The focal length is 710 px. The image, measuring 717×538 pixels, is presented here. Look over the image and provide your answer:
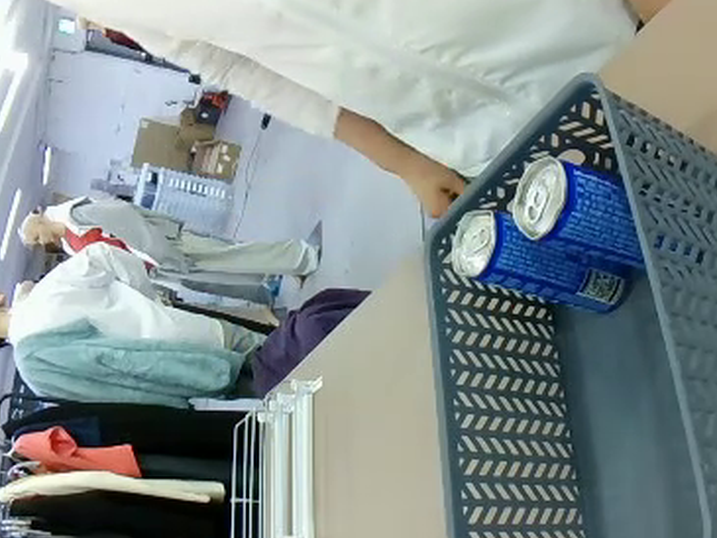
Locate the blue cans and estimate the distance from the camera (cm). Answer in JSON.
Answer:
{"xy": [552, 234], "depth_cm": 45.5}

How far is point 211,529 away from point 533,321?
1.672 meters

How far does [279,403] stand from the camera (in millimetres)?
1231

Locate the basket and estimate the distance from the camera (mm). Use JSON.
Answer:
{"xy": [543, 499], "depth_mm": 495}

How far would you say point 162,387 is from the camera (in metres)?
2.342

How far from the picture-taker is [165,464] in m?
2.112

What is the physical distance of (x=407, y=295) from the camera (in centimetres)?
86.9

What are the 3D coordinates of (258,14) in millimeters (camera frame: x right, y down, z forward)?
(-95, -242, 642)

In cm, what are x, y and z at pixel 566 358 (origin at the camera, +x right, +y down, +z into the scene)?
(17.1, 7.2, 56.5)

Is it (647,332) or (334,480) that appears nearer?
(647,332)

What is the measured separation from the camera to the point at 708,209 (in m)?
0.399

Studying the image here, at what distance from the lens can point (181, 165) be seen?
5693 mm

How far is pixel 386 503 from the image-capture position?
818 mm

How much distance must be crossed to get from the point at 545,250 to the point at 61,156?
6.115 metres

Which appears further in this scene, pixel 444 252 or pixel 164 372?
pixel 164 372

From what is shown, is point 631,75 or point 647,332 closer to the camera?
point 647,332

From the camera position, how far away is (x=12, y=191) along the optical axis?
17.949 ft

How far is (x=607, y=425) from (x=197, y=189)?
5.355 metres

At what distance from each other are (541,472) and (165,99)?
578.5 centimetres
